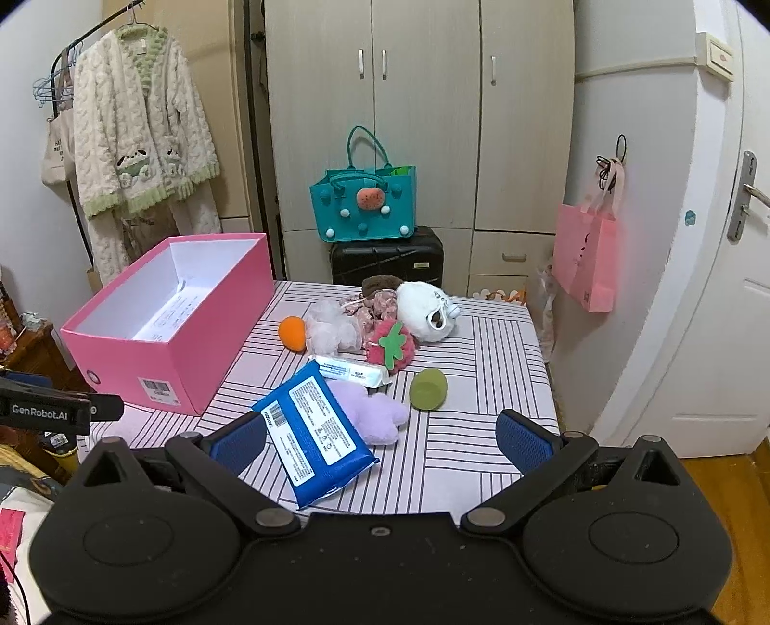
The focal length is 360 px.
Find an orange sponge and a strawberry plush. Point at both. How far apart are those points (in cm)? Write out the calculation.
Orange sponge: pixel (292, 332), depth ≈ 45.2 cm
Strawberry plush: pixel (392, 345), depth ≈ 41.7 cm
Offset across the image ≈ 12.8 cm
Depth offset = 45.2 − 41.7 = 3.5 cm
Distance = √(offset across the image² + depth offset²) = √(12.8² + 3.5²) = 13.3 cm
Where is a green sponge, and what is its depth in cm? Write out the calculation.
Pixel: (427, 390)
Edge pixels: (428, 368), (428, 412)
Apparent span = 412 − 368 = 44 px
Real span ≈ 4.7 cm
Distance from the camera = focal length × real span ÷ apparent span = 360 × 4.7 ÷ 44 = 38.5 cm
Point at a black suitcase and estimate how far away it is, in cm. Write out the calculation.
Pixel: (388, 257)
Edge pixels: (328, 255), (443, 256)
Apparent span = √((443 − 328)² + (256 − 255)²) = 115 px
Real span ≈ 35.6 cm
Distance from the camera = focal length × real span ÷ apparent span = 360 × 35.6 ÷ 115 = 111.4 cm
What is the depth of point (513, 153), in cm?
106.3
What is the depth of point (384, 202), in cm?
100.5
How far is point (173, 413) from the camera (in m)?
0.369
